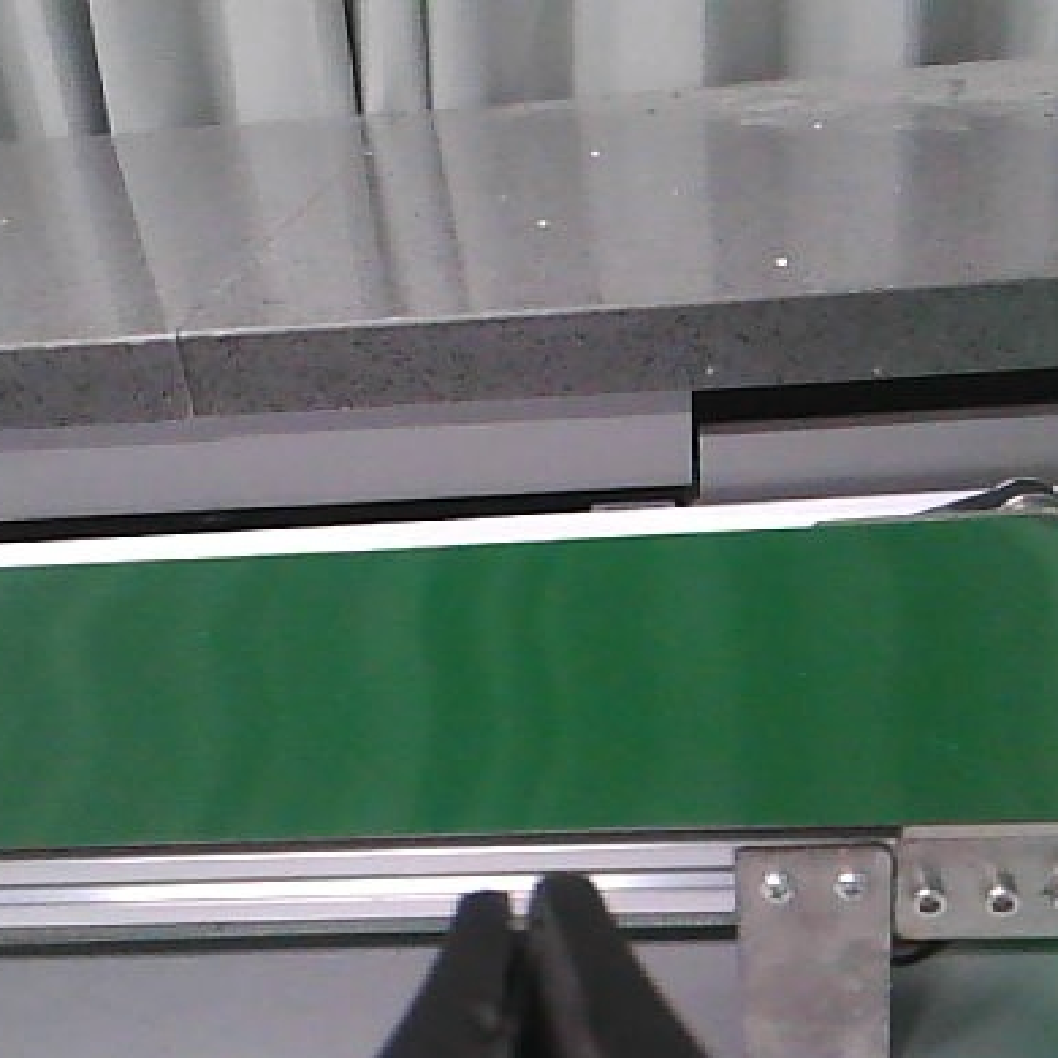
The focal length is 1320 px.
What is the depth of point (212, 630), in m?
0.388
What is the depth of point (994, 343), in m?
0.537
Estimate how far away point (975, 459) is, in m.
0.578
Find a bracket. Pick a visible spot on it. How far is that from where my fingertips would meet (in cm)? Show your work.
Where the fingertips would meet: at (541, 984), depth ≈ 11.7 cm
Bracket: at (823, 961), depth ≈ 29.5 cm
Forward = object depth - fingertip depth = 29.5 - 11.7 = 17.8 cm
Right of the fingertips ≈ 6.3 cm
Down from the fingertips ≈ 4.3 cm
Straight-line distance = √(forward² + right² + down²) = √(17.8² + 6.3² + 4.3²) = 19.4 cm
